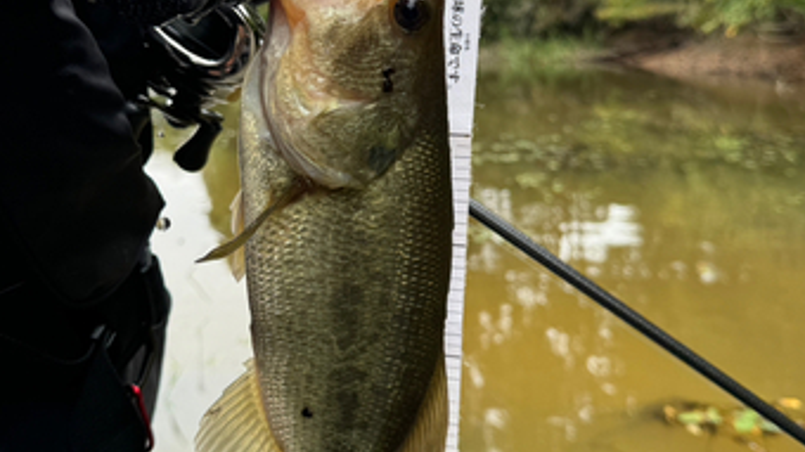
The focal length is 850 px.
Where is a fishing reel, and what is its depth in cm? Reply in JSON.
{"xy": [200, 72], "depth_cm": 42.6}
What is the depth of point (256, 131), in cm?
35.8
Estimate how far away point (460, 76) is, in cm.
53.4
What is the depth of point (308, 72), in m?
0.36
